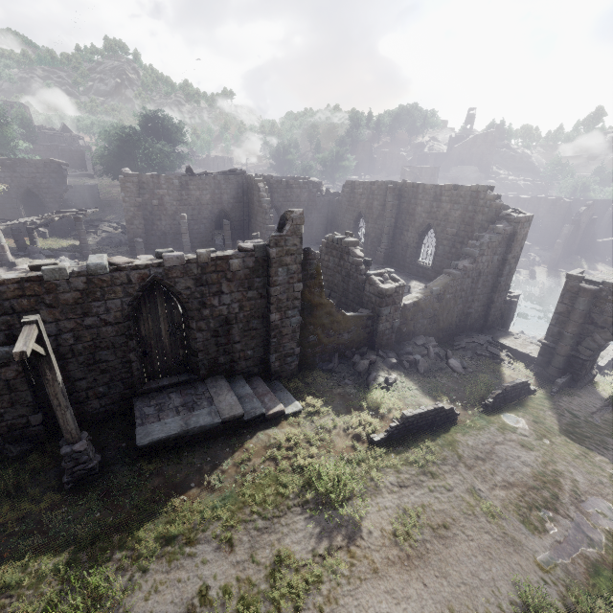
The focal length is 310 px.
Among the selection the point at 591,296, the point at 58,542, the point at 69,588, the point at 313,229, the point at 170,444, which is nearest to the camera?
the point at 69,588

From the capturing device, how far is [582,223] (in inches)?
1646

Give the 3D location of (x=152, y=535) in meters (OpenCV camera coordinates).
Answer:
(-3.53, 5.27, 7.04)

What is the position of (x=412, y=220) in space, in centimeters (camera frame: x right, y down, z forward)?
(843, -683, 2441)

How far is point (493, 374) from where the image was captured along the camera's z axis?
16.0m

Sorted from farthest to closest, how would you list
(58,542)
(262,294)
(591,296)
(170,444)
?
(591,296), (262,294), (170,444), (58,542)

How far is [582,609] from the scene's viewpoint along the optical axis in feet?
21.0

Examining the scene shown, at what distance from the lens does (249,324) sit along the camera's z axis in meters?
11.8

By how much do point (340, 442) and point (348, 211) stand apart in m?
25.6

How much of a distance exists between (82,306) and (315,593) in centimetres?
922

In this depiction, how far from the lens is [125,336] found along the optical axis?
9727 millimetres

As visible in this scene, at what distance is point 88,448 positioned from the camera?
8.27 m

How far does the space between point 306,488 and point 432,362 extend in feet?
32.2

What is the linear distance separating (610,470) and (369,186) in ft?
80.8

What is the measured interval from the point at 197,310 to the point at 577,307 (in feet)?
56.9

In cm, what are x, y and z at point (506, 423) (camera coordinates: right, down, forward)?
(764, 449, 1172)

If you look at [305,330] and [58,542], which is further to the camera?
[305,330]

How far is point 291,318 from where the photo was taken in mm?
12242

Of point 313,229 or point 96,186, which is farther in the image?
point 96,186

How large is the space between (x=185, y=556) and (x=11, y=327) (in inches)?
288

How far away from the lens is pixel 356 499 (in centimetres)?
797

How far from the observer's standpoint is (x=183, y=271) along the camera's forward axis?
9820 mm

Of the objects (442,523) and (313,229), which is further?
(313,229)
